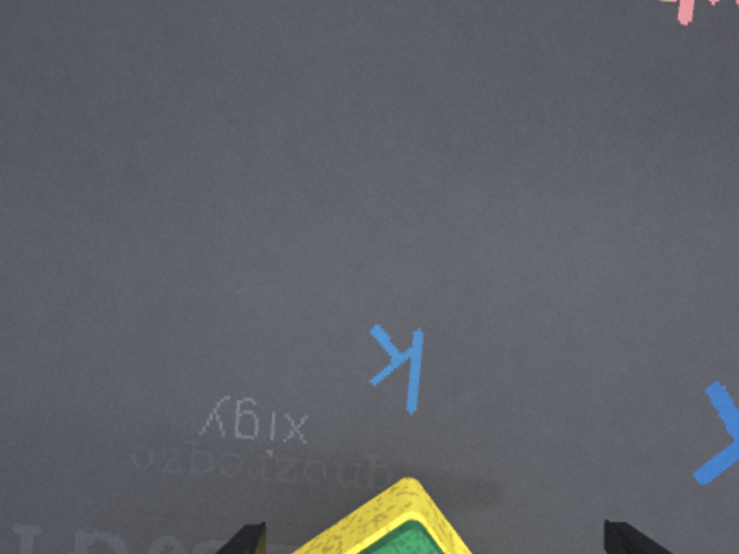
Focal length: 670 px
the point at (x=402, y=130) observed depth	14.7cm.
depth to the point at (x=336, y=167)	14.8cm.
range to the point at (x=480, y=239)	15.0cm.
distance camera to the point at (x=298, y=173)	14.9cm.
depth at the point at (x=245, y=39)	14.4cm.
